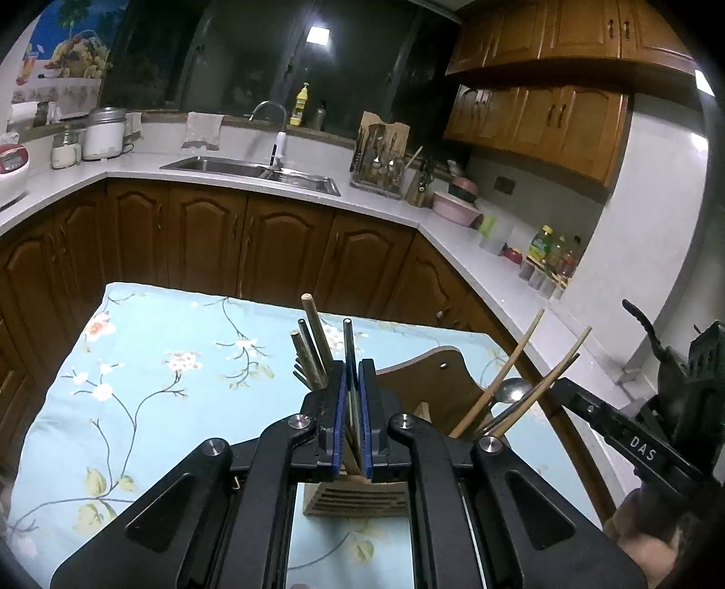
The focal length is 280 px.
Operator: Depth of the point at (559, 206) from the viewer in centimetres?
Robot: 96.1
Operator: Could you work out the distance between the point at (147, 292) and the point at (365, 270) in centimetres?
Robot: 97.2
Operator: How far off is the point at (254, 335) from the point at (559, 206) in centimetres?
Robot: 132.7
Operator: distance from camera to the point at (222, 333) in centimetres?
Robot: 37.5
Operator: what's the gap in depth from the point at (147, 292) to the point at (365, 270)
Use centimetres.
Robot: 87.1
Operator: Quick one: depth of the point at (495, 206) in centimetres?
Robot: 139.7
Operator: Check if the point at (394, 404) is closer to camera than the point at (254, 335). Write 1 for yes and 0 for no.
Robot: 1
